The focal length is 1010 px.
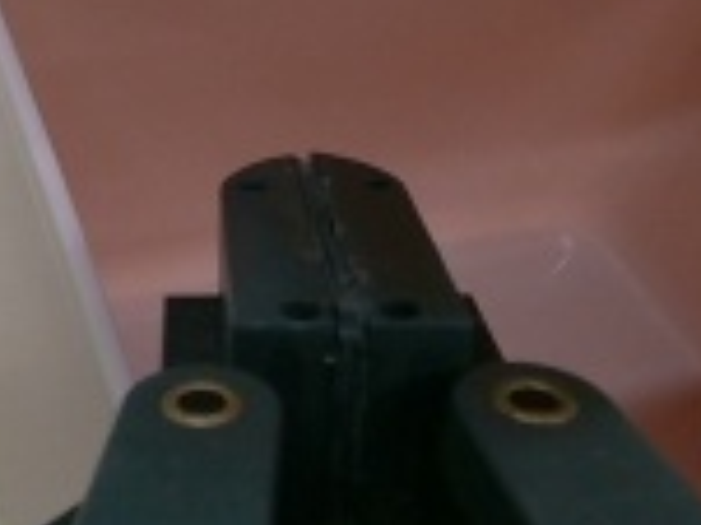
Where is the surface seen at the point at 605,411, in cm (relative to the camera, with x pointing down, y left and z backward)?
(1.0, -1.7, -7.3)

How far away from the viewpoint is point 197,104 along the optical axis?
0.229 meters

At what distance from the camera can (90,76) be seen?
207mm

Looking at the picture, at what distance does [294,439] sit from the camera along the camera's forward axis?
0.270 ft

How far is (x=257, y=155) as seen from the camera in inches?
9.97

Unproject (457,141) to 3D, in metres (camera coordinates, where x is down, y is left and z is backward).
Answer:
(-0.034, -0.029, -0.287)

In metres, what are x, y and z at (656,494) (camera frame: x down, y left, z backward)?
(0.014, -0.018, -0.065)

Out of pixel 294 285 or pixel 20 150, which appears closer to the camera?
pixel 294 285

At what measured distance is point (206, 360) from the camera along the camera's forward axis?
88mm

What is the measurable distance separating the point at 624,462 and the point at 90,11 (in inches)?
6.19

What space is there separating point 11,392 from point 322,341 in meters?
0.112

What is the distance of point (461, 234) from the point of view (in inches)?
12.31

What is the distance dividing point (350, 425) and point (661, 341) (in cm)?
24.8

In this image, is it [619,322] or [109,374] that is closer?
[109,374]

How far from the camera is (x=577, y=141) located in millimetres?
310

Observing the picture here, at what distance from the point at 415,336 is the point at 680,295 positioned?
0.250m

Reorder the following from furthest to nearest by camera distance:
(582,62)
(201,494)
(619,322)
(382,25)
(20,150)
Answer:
(619,322), (582,62), (382,25), (20,150), (201,494)

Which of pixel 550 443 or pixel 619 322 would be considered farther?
pixel 619 322

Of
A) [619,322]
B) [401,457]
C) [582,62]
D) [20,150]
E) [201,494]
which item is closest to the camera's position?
[201,494]

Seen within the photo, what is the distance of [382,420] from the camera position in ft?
0.270

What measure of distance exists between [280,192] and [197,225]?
15.6cm

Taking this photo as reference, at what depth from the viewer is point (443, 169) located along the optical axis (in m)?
0.293

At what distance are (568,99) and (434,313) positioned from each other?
22.6 cm
